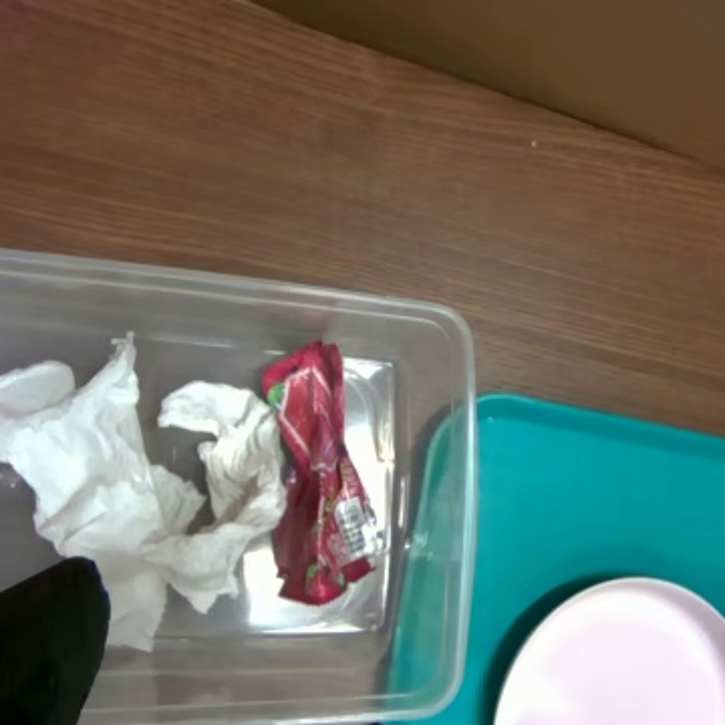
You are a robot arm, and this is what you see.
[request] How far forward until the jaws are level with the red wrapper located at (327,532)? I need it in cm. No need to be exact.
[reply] 20 centimetres
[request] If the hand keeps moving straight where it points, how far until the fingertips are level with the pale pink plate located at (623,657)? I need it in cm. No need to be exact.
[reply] 22 centimetres
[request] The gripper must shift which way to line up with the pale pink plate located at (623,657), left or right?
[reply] Right
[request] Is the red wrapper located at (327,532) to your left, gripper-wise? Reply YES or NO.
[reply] YES
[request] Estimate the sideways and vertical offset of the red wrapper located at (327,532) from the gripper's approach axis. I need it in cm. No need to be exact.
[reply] Left 5 centimetres, down 16 centimetres
